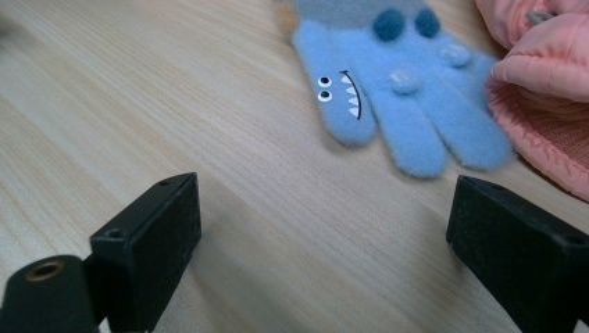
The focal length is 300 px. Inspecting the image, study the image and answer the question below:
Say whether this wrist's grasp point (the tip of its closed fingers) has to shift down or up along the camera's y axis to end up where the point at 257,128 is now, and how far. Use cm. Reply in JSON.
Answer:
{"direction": "up", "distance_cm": 2.2}

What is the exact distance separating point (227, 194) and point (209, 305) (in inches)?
1.42

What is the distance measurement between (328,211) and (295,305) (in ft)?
0.105

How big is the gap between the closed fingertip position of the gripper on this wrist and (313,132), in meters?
0.021

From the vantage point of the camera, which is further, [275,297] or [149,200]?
[275,297]

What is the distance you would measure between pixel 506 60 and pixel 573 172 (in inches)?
1.84

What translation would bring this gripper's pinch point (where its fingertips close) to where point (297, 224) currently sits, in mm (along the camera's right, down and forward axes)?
(-7, 13, -10)

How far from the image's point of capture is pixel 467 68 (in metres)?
0.131

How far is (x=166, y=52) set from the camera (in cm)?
14.2

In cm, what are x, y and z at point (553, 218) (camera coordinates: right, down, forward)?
(5.3, 1.1, 6.1)

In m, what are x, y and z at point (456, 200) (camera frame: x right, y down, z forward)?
(0.045, 0.010, 0.083)

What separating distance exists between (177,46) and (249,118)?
0.189ft

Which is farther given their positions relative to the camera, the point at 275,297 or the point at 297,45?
the point at 297,45

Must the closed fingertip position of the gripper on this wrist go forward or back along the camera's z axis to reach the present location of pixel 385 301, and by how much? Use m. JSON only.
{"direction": "back", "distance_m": 0.022}

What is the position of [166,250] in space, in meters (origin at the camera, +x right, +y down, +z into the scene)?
(-0.029, 0.019, 0.068)

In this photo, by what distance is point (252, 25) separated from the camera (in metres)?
0.151

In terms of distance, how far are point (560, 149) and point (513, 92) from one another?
0.027 metres

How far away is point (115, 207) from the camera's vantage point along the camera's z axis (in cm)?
10.5

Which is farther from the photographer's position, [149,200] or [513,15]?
[513,15]

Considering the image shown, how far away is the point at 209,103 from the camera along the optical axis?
0.127 m

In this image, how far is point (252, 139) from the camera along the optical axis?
0.119 metres

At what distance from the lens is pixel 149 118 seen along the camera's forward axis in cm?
12.4

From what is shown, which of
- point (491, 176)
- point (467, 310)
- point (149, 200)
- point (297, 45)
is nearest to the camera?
point (149, 200)

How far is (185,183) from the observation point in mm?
78

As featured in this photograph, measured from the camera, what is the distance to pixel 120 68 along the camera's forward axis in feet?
0.451

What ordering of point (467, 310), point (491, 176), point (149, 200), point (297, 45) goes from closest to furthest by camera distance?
point (149, 200)
point (467, 310)
point (491, 176)
point (297, 45)

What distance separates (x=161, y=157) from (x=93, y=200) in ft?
0.089
